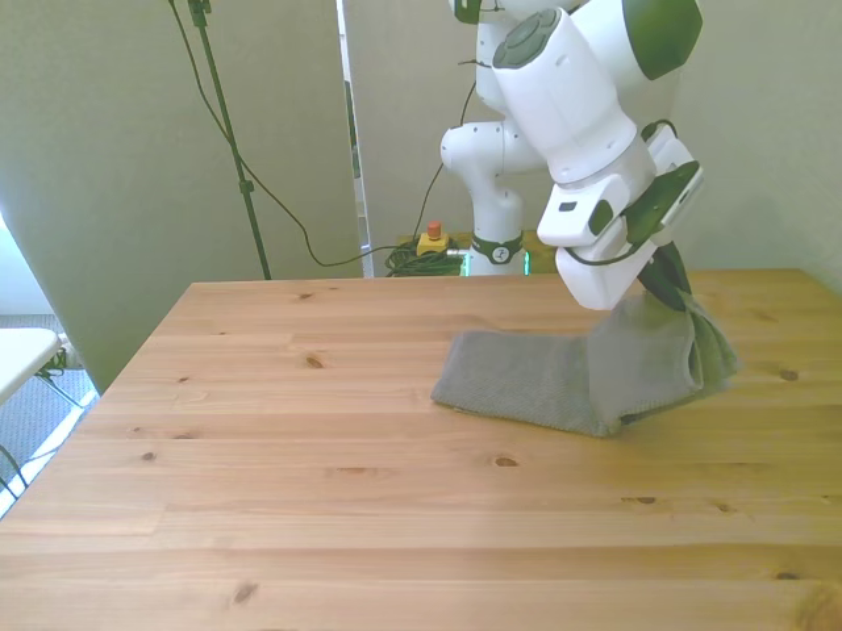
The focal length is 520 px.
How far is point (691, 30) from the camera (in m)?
0.46
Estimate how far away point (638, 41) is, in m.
0.47
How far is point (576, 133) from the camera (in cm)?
45.2
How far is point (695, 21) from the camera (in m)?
0.46
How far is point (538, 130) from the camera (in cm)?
46.3
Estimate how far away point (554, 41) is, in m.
0.42
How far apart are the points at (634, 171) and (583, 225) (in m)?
0.07
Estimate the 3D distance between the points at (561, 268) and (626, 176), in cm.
10.3
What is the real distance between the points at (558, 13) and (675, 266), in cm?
28.9
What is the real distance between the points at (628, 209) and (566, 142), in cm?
9.6
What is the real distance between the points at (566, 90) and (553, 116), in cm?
2.3
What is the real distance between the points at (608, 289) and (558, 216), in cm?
8.8
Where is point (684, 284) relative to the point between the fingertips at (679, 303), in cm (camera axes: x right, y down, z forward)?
-0.3, -2.0, -1.8
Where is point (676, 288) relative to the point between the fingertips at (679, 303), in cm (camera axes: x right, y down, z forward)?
-1.4, -1.5, -2.3
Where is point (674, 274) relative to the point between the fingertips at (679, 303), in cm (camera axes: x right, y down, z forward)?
-2.0, -3.1, -2.8
